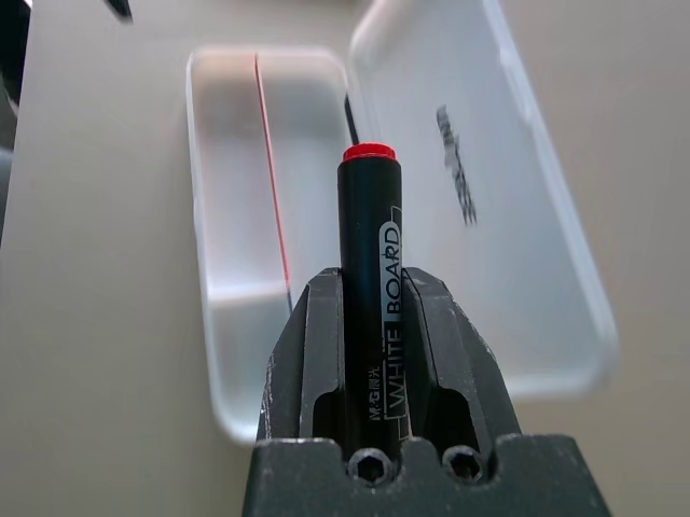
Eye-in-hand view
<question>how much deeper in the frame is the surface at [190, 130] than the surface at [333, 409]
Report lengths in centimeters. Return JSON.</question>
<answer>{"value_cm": 14.8}</answer>
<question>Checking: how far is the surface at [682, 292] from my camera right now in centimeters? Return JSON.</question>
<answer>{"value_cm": 25.6}</answer>
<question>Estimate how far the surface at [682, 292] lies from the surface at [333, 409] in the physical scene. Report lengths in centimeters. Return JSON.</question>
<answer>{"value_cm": 27.6}</answer>
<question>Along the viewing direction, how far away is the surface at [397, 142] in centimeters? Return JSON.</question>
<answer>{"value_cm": 21.4}</answer>
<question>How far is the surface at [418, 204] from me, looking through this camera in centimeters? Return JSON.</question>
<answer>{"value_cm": 19.9}</answer>
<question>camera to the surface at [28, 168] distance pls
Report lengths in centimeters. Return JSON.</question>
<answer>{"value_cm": 20.3}</answer>
